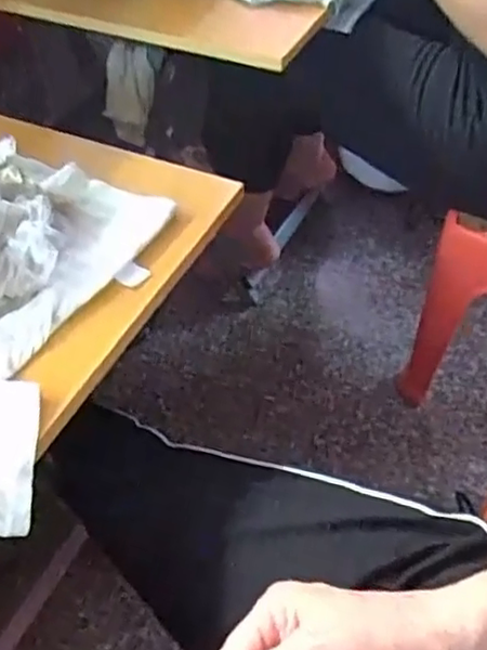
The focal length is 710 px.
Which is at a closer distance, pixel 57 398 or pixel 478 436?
pixel 57 398

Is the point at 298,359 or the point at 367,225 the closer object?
the point at 298,359

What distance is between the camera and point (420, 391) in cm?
105.1

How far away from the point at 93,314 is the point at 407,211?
2.689ft

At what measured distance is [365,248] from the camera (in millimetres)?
1283

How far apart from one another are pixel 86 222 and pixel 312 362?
0.596 meters

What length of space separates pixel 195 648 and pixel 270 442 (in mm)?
351

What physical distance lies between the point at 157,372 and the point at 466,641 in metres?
0.803

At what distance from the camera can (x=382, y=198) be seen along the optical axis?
4.058ft

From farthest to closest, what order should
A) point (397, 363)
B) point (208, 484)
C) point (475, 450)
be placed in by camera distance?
point (397, 363)
point (475, 450)
point (208, 484)

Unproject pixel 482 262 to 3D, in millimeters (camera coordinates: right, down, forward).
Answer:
(273, -71, 809)

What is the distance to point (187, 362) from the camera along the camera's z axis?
111.1 cm

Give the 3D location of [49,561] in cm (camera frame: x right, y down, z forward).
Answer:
(-22.0, 26.8, 80.1)

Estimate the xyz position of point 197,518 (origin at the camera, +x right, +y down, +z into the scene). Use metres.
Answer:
(-0.047, 0.198, 0.722)

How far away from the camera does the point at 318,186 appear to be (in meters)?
1.246

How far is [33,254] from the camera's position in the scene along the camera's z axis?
20.25 inches

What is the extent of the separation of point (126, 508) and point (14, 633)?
211 millimetres

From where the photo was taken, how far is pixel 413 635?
1.047 feet

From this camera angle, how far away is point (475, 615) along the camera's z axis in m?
0.324

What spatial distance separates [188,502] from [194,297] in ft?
1.601

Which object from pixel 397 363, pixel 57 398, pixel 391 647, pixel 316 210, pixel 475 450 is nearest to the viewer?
pixel 391 647

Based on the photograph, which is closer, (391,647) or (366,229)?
(391,647)

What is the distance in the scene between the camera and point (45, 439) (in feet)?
1.510
